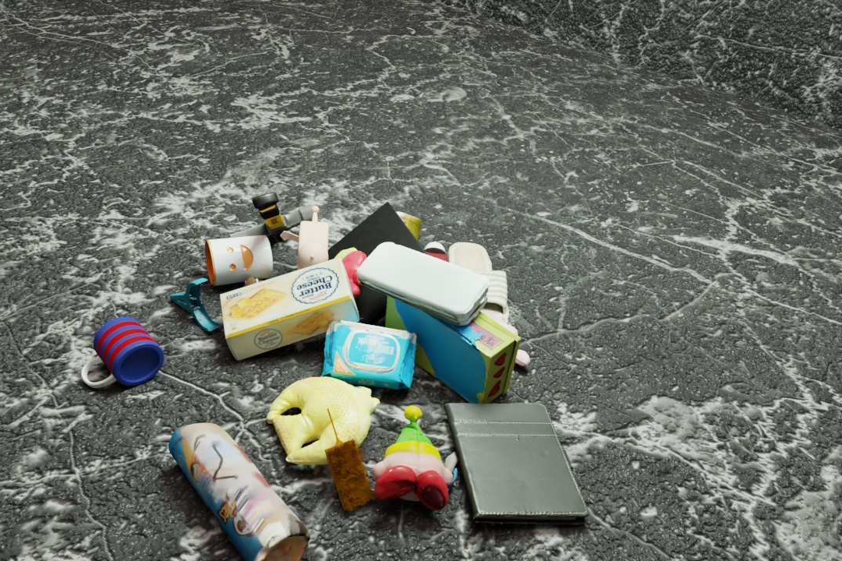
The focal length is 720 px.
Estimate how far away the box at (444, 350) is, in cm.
114.2
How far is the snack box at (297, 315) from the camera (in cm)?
115.3
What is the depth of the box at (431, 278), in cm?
112.1
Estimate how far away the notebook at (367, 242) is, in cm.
129.6
